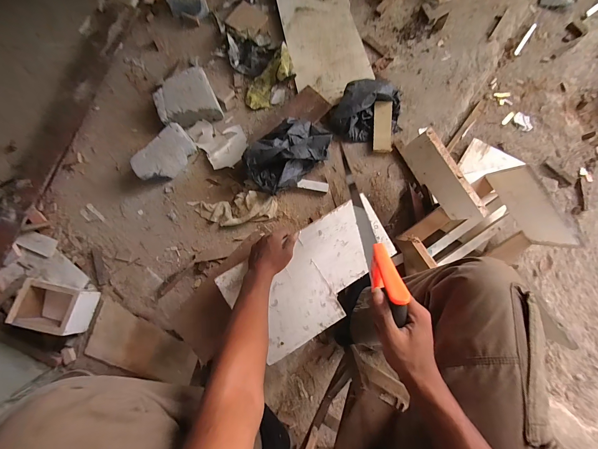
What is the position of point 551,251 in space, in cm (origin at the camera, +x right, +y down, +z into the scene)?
(77.8, 8.4, 86.1)

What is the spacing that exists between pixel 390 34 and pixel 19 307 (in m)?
1.476

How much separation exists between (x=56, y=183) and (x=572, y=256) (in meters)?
1.710

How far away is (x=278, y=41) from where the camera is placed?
104.0 cm

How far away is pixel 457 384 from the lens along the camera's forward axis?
1.218 feet

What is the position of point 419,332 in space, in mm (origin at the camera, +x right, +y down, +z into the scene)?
(150, 135, 348)

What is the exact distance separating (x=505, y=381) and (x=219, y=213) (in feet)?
2.653

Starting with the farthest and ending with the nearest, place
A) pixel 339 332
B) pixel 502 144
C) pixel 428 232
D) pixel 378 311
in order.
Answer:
1. pixel 502 144
2. pixel 428 232
3. pixel 339 332
4. pixel 378 311

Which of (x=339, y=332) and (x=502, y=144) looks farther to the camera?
(x=502, y=144)

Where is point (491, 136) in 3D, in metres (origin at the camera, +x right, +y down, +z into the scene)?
(0.655, -0.299, 0.953)

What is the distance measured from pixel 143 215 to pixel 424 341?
93.9 cm

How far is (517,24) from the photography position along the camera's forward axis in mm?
999

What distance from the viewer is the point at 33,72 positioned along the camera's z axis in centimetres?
114.5

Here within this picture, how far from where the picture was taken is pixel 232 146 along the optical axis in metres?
0.966

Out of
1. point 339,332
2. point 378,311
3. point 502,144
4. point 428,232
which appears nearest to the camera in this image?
point 378,311

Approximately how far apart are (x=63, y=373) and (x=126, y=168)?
2.232 feet

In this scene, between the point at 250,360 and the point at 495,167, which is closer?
the point at 250,360

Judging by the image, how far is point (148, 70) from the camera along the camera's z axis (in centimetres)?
108.0

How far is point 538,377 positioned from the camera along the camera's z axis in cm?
34.4

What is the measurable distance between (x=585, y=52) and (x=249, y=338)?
1448 millimetres

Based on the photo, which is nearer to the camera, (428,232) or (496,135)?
(428,232)

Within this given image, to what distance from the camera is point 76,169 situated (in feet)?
3.299

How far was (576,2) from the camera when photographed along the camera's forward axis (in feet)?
3.319
